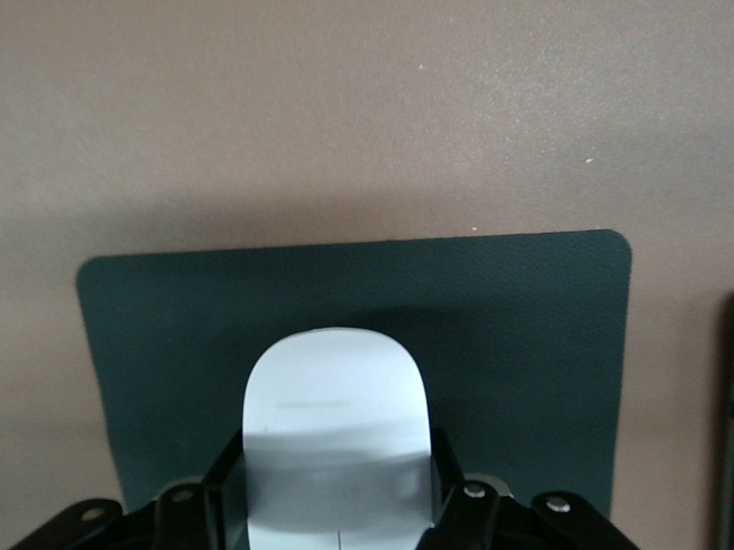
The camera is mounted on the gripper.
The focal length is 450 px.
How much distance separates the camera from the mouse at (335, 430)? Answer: I'd say 145mm.
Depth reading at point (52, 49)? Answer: Somewhere near 152mm.
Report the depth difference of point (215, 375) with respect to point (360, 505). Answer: 33mm more distance.
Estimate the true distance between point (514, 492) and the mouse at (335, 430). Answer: It comes to 97mm.
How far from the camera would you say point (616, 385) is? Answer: Somewhere near 179mm.
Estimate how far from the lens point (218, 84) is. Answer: About 155mm from the camera.
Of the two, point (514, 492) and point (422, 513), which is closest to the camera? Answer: The closer one is point (422, 513).
